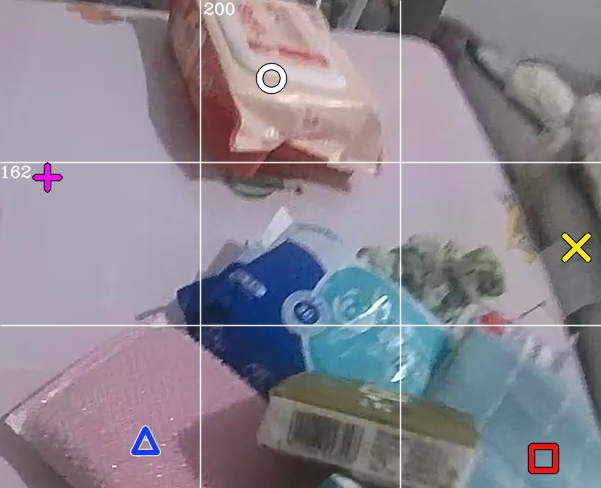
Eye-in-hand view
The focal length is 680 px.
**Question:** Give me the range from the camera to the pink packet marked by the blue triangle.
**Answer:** 9.4 inches

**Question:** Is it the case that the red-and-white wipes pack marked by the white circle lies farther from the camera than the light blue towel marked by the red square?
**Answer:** yes

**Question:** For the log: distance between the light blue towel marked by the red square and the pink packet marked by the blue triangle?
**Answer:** 6.9 inches

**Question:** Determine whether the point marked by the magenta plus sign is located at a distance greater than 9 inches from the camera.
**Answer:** yes

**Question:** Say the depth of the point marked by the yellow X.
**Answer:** 18.6 inches

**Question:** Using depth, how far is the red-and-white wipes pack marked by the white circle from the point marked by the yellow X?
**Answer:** 9.7 inches

